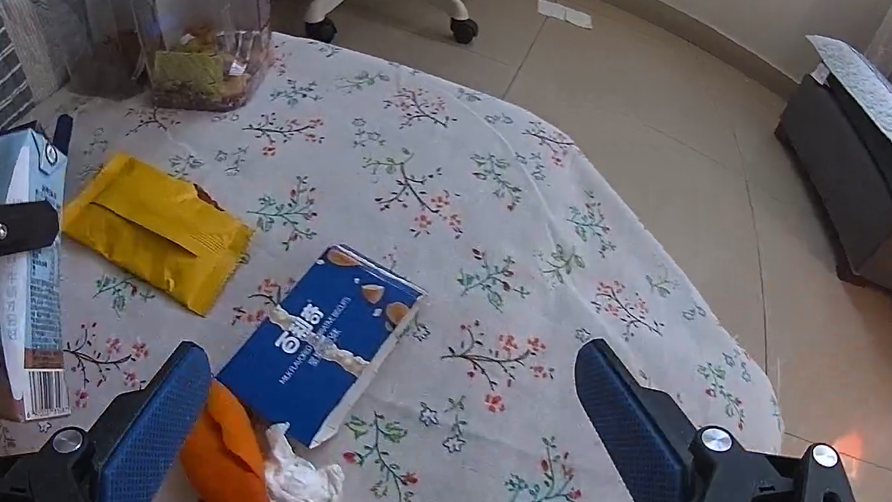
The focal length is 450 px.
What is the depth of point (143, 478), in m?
0.068
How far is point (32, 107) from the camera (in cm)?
32.1
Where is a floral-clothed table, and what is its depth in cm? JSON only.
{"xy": [468, 197], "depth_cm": 29.6}
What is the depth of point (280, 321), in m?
0.209
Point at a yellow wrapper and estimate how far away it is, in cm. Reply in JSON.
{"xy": [155, 229], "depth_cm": 23.8}
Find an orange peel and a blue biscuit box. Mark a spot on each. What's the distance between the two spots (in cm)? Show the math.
Orange peel: pixel (230, 454), depth ≈ 14.9 cm
Blue biscuit box: pixel (321, 328), depth ≈ 20.9 cm
Difference in the image plane ≈ 4.8 cm
Depth difference = 20.9 − 14.9 = 6.0 cm
Total distance = √(difference in the image plane² + depth difference²) = √(4.8² + 6.0²) = 7.7 cm
